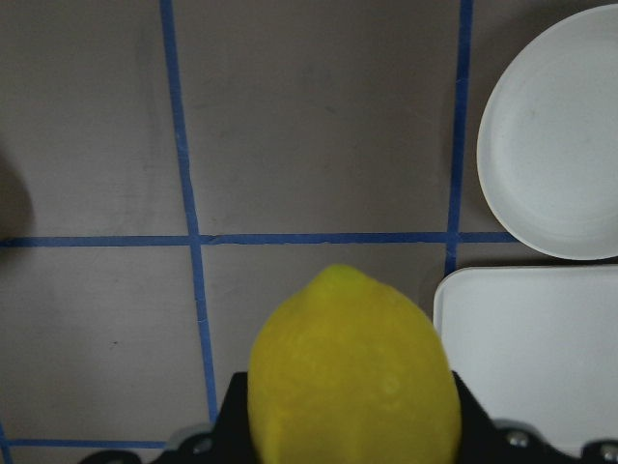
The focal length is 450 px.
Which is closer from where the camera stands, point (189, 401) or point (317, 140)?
point (317, 140)

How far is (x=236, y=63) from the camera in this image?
1.194 ft

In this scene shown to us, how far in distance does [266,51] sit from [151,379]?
342mm

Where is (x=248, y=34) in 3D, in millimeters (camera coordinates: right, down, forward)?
(-49, -159, 357)

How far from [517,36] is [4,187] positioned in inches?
18.03

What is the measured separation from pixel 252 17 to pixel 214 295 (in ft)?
0.810

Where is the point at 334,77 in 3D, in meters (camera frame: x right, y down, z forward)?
(0.020, -0.127, 0.365)

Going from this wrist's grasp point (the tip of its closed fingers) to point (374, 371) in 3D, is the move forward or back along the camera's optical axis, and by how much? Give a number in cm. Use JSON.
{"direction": "back", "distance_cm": 3.3}

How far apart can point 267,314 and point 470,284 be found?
0.194 meters

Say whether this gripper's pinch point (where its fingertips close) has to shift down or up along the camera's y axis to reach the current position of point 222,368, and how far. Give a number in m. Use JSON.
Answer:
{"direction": "down", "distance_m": 0.080}

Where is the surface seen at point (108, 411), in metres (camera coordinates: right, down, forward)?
(-0.217, 0.191, 0.481)

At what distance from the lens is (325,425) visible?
4.87 inches

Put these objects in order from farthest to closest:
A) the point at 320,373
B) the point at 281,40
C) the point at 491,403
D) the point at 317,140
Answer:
the point at 491,403 → the point at 317,140 → the point at 281,40 → the point at 320,373

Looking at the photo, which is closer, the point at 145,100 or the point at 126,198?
the point at 145,100

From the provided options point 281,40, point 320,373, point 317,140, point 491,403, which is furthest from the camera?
point 491,403

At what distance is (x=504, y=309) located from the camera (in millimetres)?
424

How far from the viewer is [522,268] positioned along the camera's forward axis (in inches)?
16.07

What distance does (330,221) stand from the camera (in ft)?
1.327

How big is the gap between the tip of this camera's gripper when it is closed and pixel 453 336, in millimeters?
305

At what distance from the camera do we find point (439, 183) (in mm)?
390

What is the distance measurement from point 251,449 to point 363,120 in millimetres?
302

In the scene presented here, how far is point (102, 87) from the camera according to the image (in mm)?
374

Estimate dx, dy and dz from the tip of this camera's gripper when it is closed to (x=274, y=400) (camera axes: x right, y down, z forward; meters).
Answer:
(-0.023, -0.009, -0.030)

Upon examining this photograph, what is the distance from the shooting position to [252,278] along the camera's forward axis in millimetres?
425

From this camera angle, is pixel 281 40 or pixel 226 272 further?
pixel 226 272

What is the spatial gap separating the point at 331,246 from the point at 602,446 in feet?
1.023

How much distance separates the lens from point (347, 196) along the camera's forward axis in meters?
0.396
